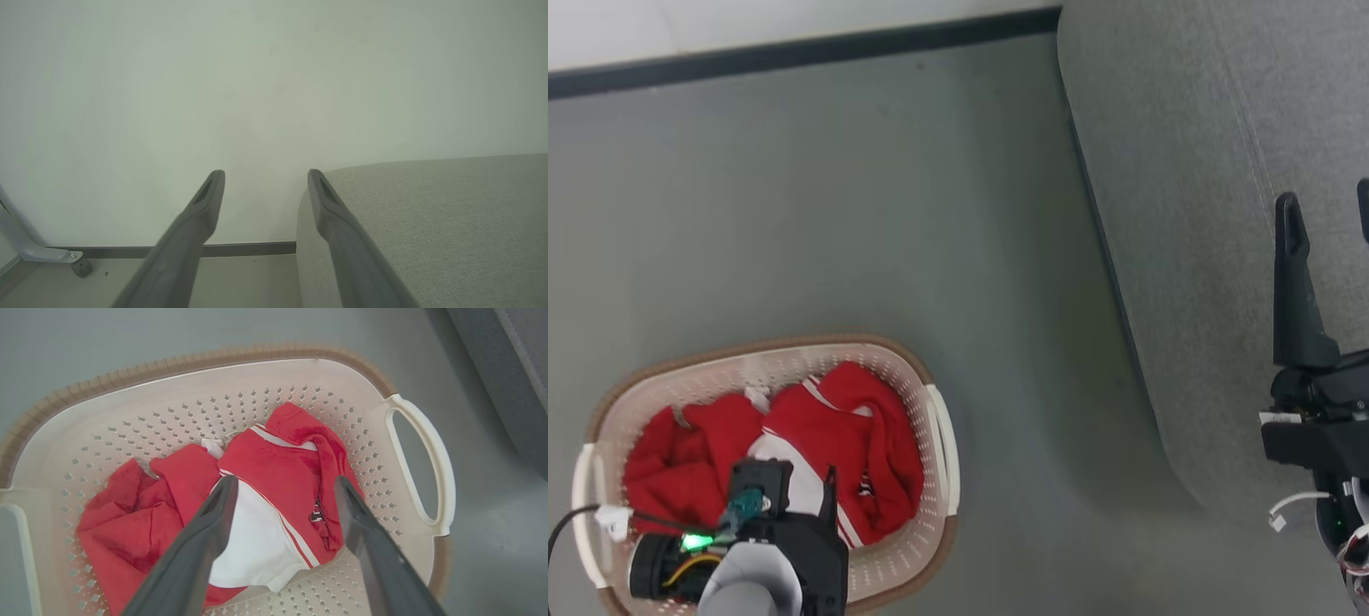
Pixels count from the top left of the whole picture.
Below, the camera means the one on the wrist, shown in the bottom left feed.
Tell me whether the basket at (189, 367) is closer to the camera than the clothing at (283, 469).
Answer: Yes.
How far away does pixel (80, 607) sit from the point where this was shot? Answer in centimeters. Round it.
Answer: Estimated at 18 centimeters.
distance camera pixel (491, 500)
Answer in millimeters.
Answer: 359 millimeters, roughly.
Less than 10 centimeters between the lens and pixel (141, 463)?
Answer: No.
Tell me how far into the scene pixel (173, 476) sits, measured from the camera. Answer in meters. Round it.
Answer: About 0.26 meters from the camera.
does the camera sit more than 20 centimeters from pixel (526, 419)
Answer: Yes.
